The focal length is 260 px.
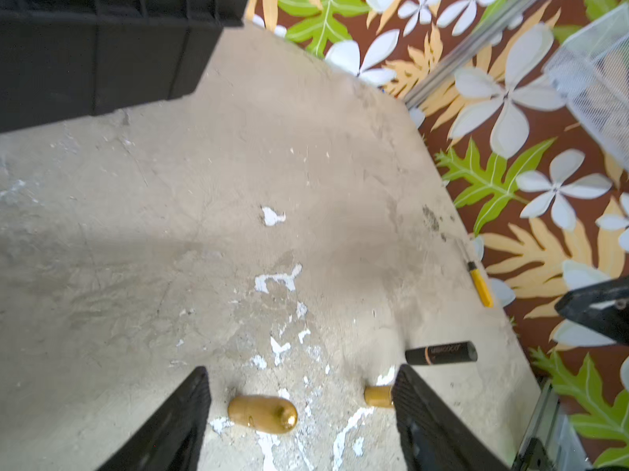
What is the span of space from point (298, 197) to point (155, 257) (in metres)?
0.176

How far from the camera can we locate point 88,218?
185 millimetres

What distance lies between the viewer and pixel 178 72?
23.3 centimetres

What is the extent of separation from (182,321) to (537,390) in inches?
27.05

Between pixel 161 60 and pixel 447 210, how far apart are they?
609 millimetres

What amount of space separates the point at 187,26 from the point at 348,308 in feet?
0.932

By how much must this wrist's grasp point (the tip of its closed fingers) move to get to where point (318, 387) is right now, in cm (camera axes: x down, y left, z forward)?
(8.4, -0.6, 15.3)

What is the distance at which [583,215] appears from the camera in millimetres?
553

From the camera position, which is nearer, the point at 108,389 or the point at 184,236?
the point at 108,389

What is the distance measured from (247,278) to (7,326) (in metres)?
0.150

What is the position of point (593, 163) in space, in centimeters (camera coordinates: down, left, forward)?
(-13.4, -55.1, 53.9)

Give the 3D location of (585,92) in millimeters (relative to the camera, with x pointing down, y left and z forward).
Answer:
(-230, -464, 466)

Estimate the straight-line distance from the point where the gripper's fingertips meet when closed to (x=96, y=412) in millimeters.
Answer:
146

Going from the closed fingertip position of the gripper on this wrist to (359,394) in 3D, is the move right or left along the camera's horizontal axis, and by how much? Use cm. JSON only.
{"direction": "right", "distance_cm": 4.8}

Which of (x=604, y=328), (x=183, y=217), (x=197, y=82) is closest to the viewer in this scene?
(x=604, y=328)

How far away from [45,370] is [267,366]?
5.59 inches

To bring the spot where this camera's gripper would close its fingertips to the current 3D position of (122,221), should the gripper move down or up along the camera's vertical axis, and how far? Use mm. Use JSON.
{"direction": "up", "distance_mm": 59}

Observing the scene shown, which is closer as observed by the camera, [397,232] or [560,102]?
[397,232]

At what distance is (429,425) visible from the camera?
74mm

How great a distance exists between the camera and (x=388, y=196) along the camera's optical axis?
0.476 m

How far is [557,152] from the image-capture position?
22.76 inches

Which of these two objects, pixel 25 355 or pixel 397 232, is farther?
pixel 397 232

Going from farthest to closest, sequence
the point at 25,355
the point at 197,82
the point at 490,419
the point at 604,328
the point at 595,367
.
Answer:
the point at 595,367
the point at 490,419
the point at 197,82
the point at 604,328
the point at 25,355

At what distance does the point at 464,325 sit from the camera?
467 millimetres

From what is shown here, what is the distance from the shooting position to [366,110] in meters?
0.564

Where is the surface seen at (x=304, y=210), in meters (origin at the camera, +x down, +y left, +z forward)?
(-0.030, 0.013, 0.328)

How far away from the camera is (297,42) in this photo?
0.526 meters
